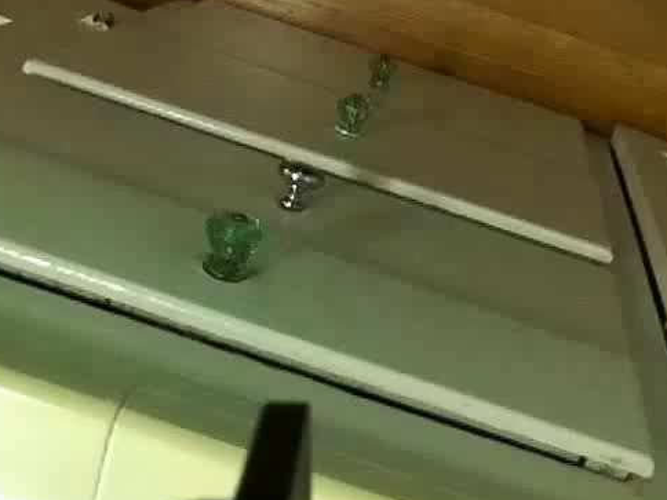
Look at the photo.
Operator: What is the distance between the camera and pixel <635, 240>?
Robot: I'd estimate 78.1 centimeters.
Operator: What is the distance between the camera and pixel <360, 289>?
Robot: I'd estimate 51.3 centimeters.
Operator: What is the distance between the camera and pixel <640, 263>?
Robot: I'd estimate 72.5 centimeters.
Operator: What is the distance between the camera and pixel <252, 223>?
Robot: I'd estimate 48.4 centimeters.
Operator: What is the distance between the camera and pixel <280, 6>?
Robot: I'd estimate 112.9 centimeters.
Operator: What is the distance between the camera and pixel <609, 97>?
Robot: I'd estimate 110.2 centimeters.
